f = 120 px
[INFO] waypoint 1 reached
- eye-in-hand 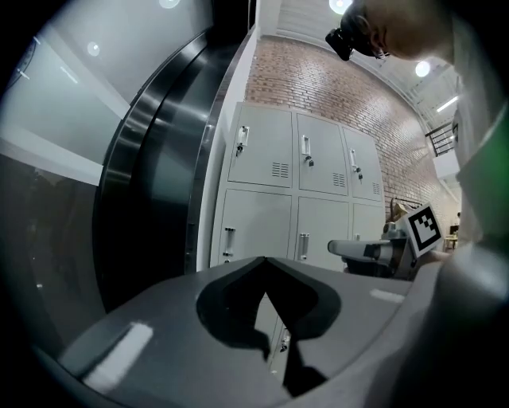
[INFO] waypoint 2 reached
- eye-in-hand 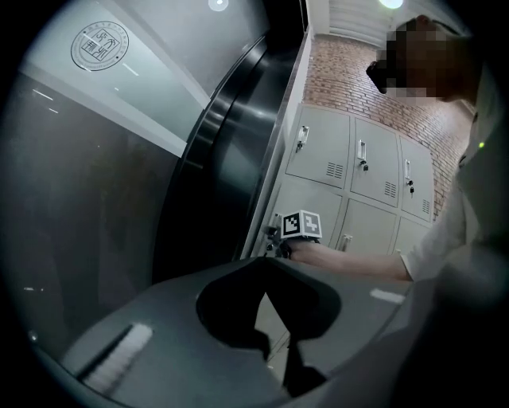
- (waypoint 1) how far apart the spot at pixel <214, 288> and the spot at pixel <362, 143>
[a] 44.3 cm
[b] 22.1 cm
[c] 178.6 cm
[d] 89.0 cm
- d
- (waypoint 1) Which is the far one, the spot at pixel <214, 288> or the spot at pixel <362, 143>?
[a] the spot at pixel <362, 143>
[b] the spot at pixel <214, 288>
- a
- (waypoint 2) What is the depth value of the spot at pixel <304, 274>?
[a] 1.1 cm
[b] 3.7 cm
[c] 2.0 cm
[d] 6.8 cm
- d
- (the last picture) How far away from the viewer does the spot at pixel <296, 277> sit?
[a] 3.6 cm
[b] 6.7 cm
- b
